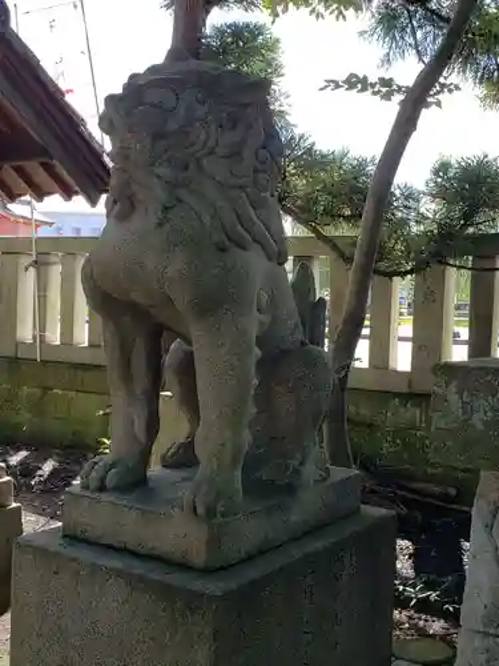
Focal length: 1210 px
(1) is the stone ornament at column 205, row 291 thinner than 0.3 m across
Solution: No.
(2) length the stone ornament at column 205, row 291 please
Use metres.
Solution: 0.94
